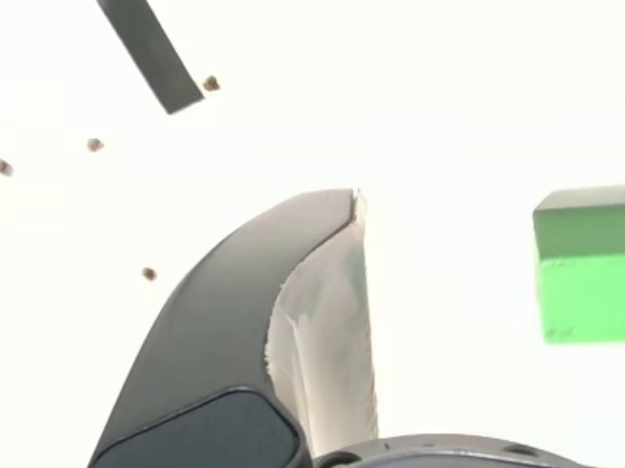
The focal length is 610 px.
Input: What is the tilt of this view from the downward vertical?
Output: 31°
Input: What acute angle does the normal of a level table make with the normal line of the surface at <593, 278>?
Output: 1°
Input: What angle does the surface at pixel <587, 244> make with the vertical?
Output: 2°
